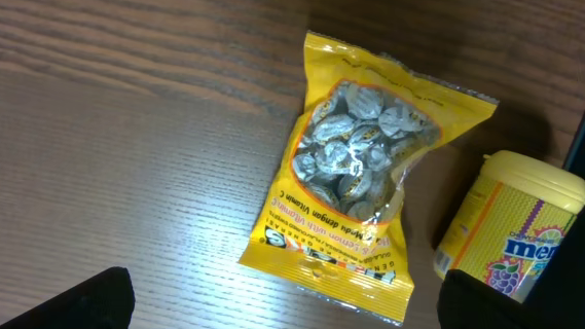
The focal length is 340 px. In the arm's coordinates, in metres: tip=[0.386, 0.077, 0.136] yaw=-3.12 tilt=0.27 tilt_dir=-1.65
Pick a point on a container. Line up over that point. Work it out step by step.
Container: pixel (525, 199)
Going straight down, the gripper lands at: (277, 184)
Error right in the image ≈ 0.143 m
Error up in the image ≈ -0.002 m
Image right, in the arm's axes = (cos(yaw), sin(yaw)) = (cos(-3.12), sin(-3.12)) = (-1.000, -0.022)
Image up, in the arm's axes = (-sin(yaw), cos(yaw)) = (0.022, -1.000)
Move = error right × image right + error up × image up = 0.143 × (-1.000, -0.022) + (-0.002) × (0.022, -1.000) = (-0.143, -0.001) m
New position = tip + move = (0.386, 0.077) + (-0.143, -0.001) = (0.243, 0.076) m
Distance to move = √((-0.143)² + (-0.001)²) = 0.143 m
Lined up before moving (within 0.02 m)? 0.143 ≥ 0.02, so no
